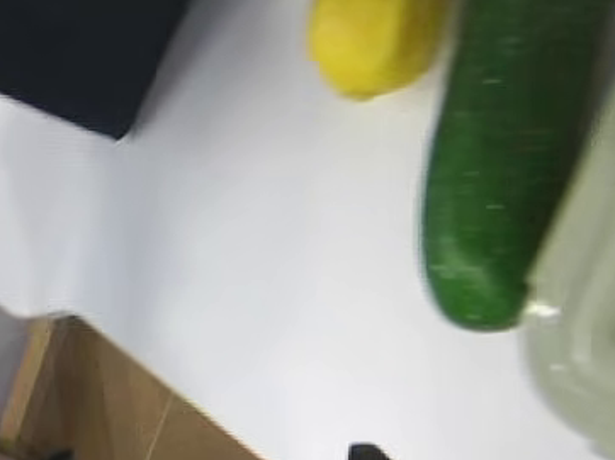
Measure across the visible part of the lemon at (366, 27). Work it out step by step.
Physical size ≈ 4.6 cm
Edge pixels: (308, 27), (444, 27)
Size in pixels = 444 - 308 = 136 px
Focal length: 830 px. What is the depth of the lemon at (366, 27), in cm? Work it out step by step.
Distance from the camera = focal length × physical size / size in pixels = 830 × 4.6 / 136 = 28.1 cm
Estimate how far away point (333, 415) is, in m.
0.322
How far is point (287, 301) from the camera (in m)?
0.341
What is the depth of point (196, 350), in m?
0.378
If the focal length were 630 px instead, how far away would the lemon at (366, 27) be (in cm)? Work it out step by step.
Distance from the camera = focal length × physical size / size in pixels = 630 × 4.6 / 136 = 21.3 cm
